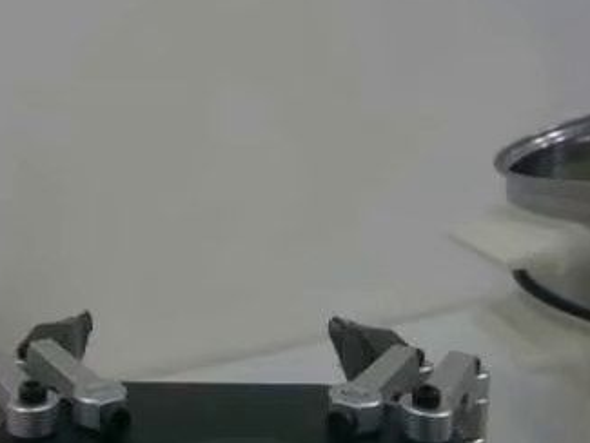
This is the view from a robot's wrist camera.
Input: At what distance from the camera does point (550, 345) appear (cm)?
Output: Roughly 36.4 cm.
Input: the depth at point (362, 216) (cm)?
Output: Roughly 71.5 cm.
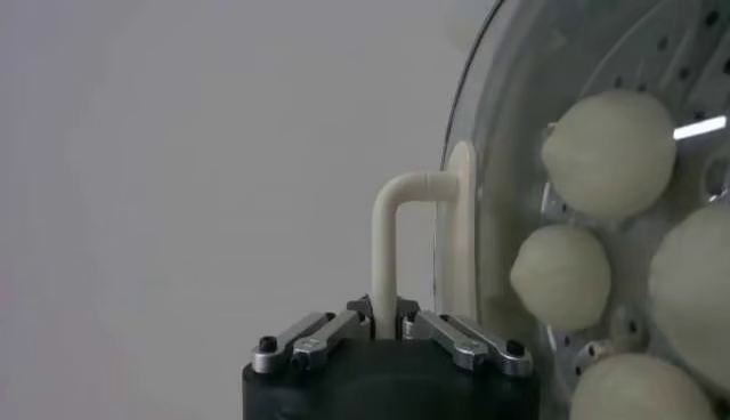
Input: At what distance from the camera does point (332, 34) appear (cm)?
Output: Roughly 54.9 cm.
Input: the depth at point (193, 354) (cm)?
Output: Roughly 50.4 cm.
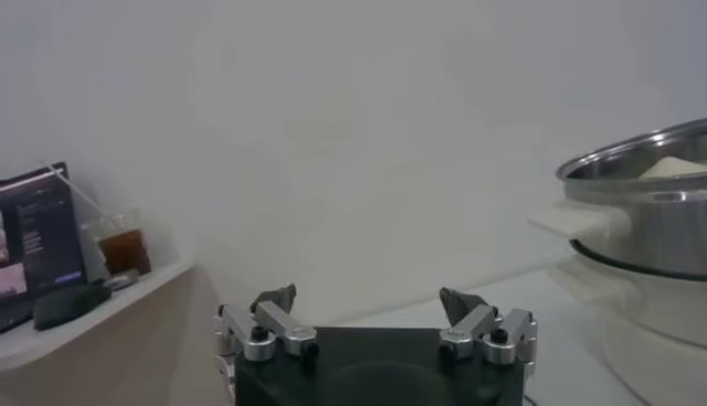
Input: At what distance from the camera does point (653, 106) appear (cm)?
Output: Roughly 61.2 cm.
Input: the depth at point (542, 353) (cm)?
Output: Roughly 44.9 cm.
